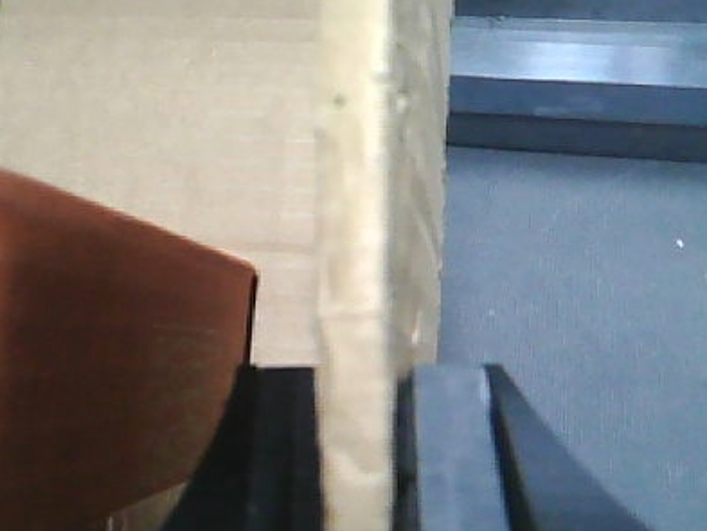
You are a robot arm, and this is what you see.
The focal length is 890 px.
In terms of distance to the camera, which is greater: the spot at (27, 436) or the spot at (706, 128)?
spot at (706, 128)
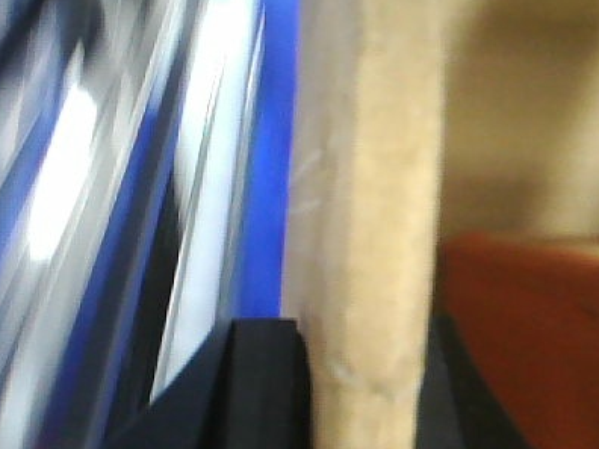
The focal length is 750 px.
In terms of distance to the camera, which is greater: the spot at (589, 11) or the spot at (368, 248)?
spot at (589, 11)
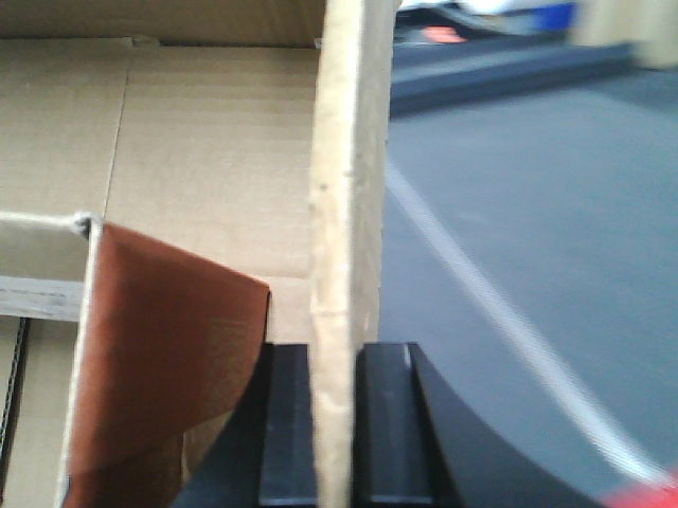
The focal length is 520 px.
In terms of distance to the camera, which is greater: the spot at (549, 159) or the spot at (6, 389)?
spot at (549, 159)
